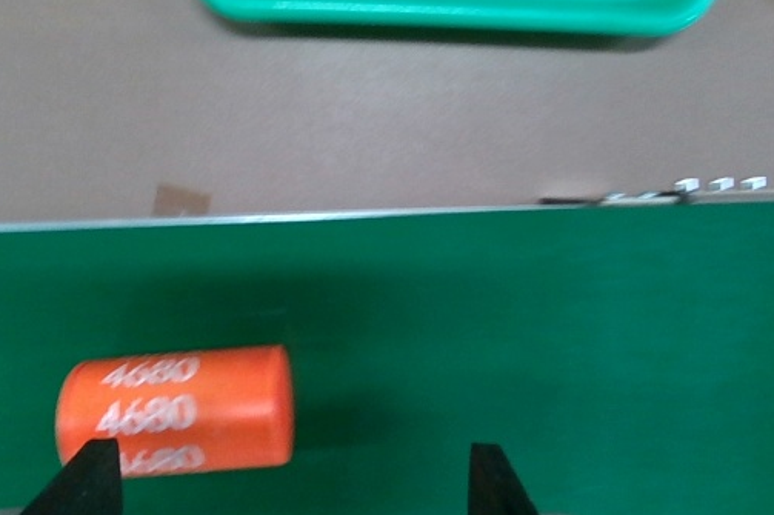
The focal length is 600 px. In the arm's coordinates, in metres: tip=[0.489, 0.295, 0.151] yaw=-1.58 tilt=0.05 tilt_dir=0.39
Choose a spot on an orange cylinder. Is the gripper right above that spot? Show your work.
Orange cylinder: at (174, 409)
Going straight down, the gripper lands at: (316, 370)
Offset right in the picture ~ -0.044 m
Offset up in the picture ~ 0.003 m
Picture right, in the arm's axes = (cos(yaw), sin(yaw)) = (cos(-1.58), sin(-1.58)) = (-0.009, -1.000)
Picture up, in the arm's axes = (-sin(yaw), cos(yaw)) = (1.000, -0.009)
Move = offset right * picture right + offset up * picture up = -0.044 * (-0.009, -1.000) + 0.003 * (1.000, -0.009) = (0.003, 0.044) m
New position = tip + move = (0.489, 0.295) + (0.003, 0.044) = (0.492, 0.339) m
Length of the move = sqrt(0.003**2 + 0.044**2) = 0.044 m
Lined up (within 0.02 m)? 0.044 >= 0.02, so no
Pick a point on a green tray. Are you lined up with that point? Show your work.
Green tray: at (305, 2)
Going straight down, the gripper lands at: (316, 370)
Offset right in the picture ~ -0.004 m
Offset up in the picture ~ 0.166 m
Picture right, in the arm's axes = (cos(yaw), sin(yaw)) = (cos(-1.58), sin(-1.58)) = (-0.009, -1.000)
Picture up, in the arm's axes = (-sin(yaw), cos(yaw)) = (1.000, -0.009)
Move = offset right * picture right + offset up * picture up = -0.004 * (-0.009, -1.000) + 0.166 * (1.000, -0.009) = (0.166, 0.003) m
New position = tip + move = (0.489, 0.295) + (0.166, 0.003) = (0.655, 0.298) m
Length of the move = sqrt(0.166**2 + 0.003**2) = 0.166 m
Lined up (within 0.02 m)? 0.166 >= 0.02, so no
